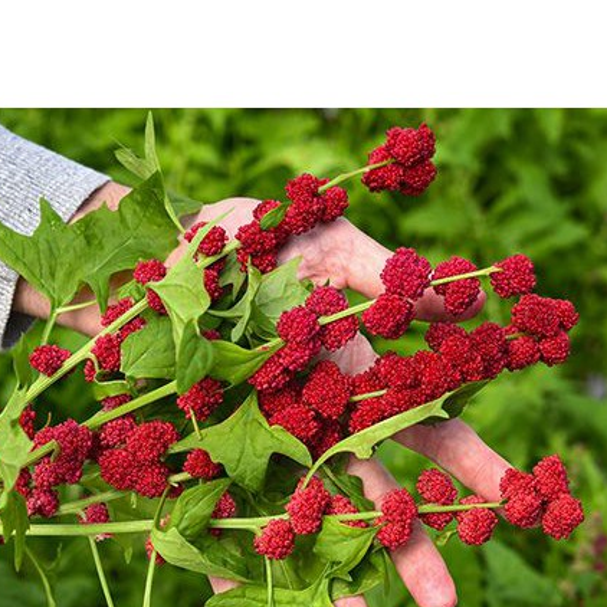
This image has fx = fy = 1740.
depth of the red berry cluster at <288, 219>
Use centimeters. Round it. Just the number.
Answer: 63
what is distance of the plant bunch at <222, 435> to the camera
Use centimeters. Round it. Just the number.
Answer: 61
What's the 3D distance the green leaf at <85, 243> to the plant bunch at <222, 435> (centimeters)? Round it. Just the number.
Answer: 9
